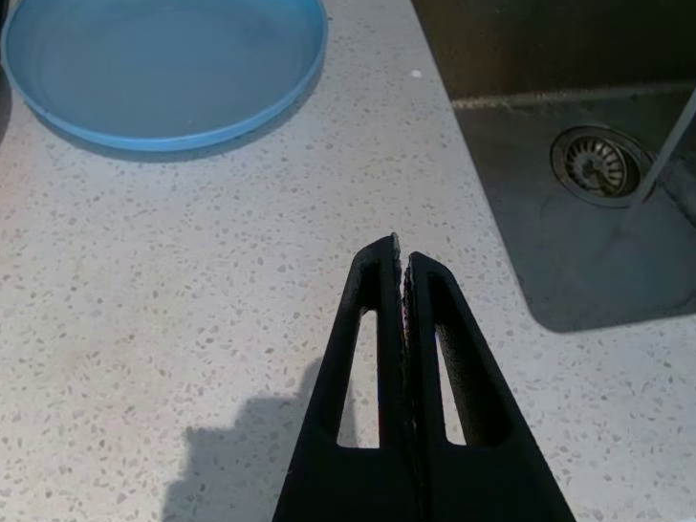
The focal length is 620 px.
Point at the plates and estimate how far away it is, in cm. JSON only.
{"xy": [163, 42], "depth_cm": 40.4}
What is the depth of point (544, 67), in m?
0.669
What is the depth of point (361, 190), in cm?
35.1
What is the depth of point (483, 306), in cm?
31.6
